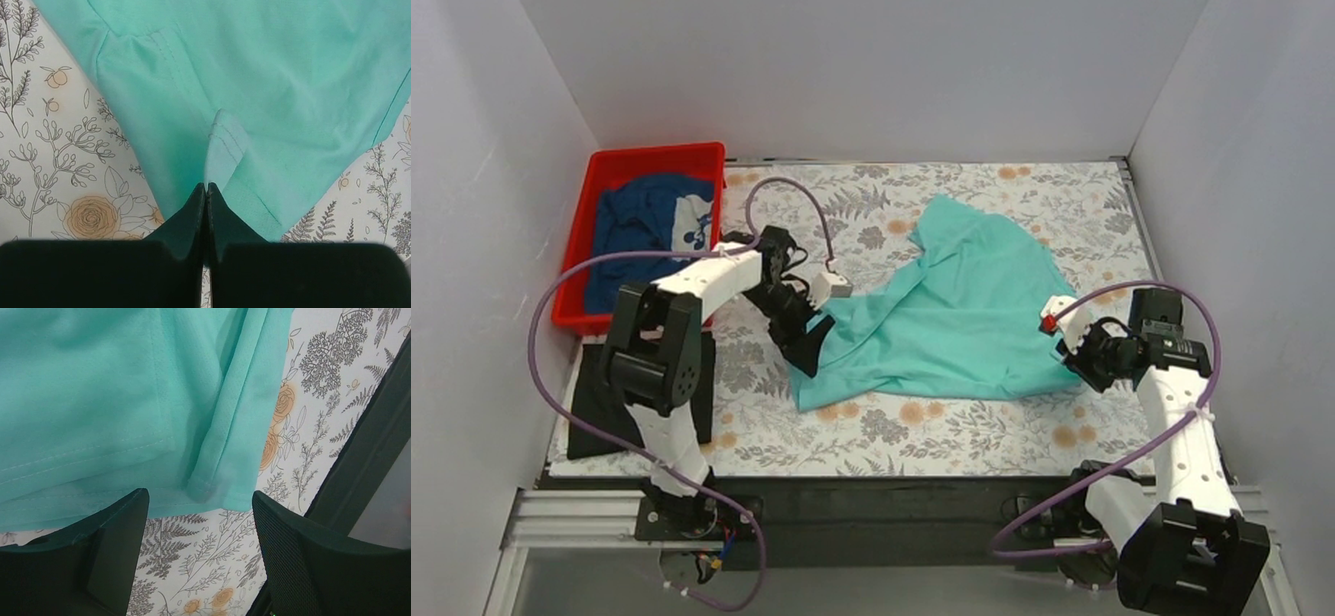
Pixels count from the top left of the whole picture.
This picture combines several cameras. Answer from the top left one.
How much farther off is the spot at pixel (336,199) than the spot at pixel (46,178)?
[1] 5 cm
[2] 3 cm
[1] 5 cm

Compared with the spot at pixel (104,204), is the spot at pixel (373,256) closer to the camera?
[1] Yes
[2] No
[1] Yes

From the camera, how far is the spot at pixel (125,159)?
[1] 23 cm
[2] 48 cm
[1] 23 cm

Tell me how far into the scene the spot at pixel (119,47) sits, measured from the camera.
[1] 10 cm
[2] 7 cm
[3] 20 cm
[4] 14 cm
[3] 20 cm

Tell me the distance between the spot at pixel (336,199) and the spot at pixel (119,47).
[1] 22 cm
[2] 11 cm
[1] 22 cm

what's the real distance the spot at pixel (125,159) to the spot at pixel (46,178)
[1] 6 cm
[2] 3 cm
[1] 6 cm

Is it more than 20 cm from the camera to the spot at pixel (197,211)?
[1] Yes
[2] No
[2] No

